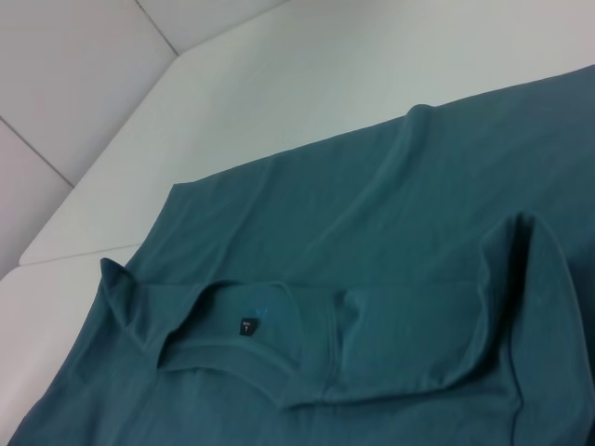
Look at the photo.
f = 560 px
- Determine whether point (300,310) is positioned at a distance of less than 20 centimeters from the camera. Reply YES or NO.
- NO.
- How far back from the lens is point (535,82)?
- 47.3 centimeters.
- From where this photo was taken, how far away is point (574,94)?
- 43.6 centimeters.
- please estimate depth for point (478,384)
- 30.9 centimeters.
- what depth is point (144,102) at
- 114.6 centimeters.
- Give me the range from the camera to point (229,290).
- 49.7 centimeters.
